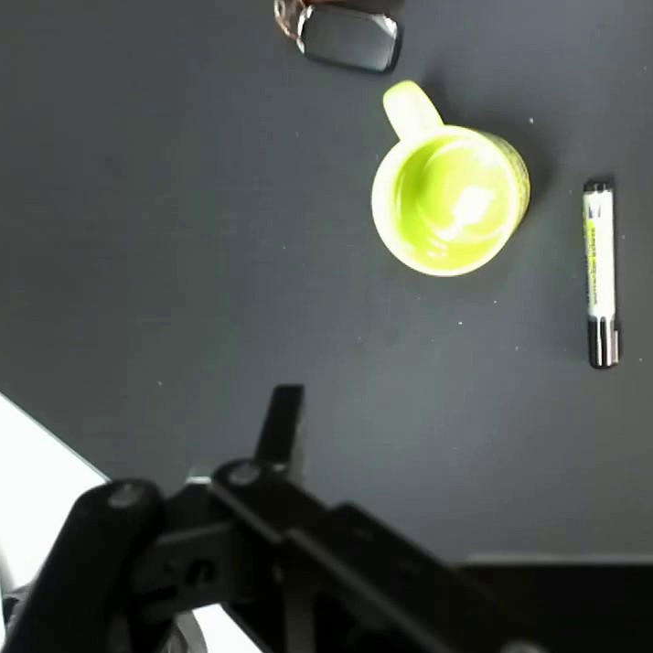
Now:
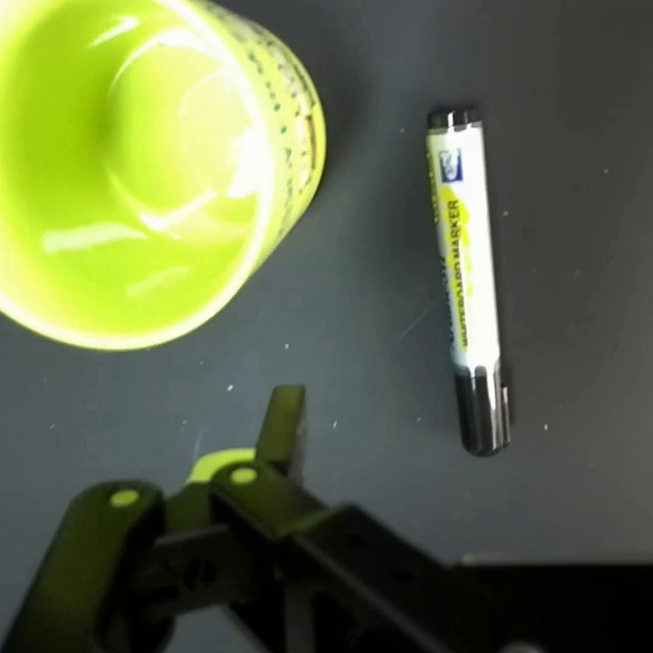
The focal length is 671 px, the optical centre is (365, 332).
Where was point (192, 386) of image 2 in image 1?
[441, 321]
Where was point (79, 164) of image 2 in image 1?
[411, 201]
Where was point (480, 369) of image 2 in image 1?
[603, 318]
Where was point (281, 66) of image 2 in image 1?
[516, 162]
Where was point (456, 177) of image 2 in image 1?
[597, 216]
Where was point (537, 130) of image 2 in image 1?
[643, 193]
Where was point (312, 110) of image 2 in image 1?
[526, 180]
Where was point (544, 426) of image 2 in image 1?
[640, 359]
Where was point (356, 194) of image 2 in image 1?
[542, 222]
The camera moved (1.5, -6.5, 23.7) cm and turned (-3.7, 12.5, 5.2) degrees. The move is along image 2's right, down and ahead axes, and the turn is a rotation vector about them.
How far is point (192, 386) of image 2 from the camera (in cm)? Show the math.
Same point in image 1: (441, 321)
Lens distortion: small
Corrected for the turn = (441, 321) rotated by (3.7, -12.5, -5.2) degrees = (291, 277)
Shift in y = 277 - 386 = -109 px
Pixels from centre = 277 - 332 = -55 px
Depth = (focal length * move down - pixels from centre * move ahead) / shift = (671 * (-6.5) - (-55) * 23.7) / (-109) = (-4361.5 - (-1303.5)) / (-109) = -3058 / (-109) = 28.1 cm
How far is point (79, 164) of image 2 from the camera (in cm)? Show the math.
Same point in image 1: (411, 201)
Lens distortion: small
Corrected for the turn = (411, 201) rotated by (3.7, -12.5, -5.2) degrees = (249, 157)
Shift in x = 249 - 79 = 170 px
Pixels from centre = 249 - 365 = -116 px
Depth = (focal length * move right - pixels from centre * move ahead) / shift = (671 * 1.5 - (-116) * 23.7) / 170 = (1006.5 - (-2749.2)) / 170 = 3755.7 / 170 = 22.1 cm
